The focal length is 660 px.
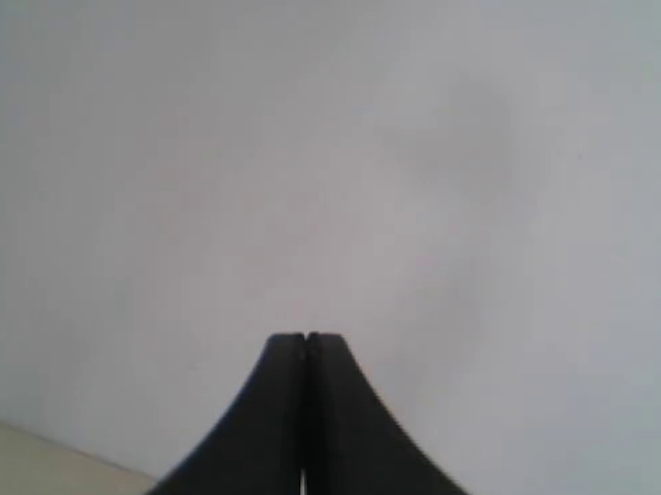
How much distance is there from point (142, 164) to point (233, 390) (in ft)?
0.84

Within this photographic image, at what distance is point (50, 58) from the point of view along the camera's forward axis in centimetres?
57.1

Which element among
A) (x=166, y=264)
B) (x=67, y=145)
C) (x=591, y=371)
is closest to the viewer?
(x=67, y=145)

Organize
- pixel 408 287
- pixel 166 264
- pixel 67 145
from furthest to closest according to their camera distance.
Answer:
pixel 408 287 → pixel 166 264 → pixel 67 145

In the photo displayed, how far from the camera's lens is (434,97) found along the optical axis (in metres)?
0.65

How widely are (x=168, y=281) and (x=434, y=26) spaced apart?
1.173 ft

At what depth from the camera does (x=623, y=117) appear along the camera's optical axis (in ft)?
2.25

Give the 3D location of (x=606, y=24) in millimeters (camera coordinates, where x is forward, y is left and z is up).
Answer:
(653, -271, 219)

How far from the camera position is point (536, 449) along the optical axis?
79.6 centimetres

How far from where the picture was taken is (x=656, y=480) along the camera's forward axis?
853mm

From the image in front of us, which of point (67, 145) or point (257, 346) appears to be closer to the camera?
point (67, 145)

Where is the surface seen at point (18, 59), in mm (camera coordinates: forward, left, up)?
(566, 274, 165)

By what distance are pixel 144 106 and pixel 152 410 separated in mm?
310

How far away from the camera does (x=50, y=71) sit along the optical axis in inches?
22.63

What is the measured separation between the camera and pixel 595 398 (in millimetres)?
791

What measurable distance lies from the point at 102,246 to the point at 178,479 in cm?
59.0

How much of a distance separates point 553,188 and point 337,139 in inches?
9.23

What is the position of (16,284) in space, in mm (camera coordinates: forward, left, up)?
(615, 293, -34)

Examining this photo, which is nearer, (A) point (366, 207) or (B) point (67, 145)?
(B) point (67, 145)

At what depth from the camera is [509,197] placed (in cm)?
68.9

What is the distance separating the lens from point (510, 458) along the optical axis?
31.21 inches
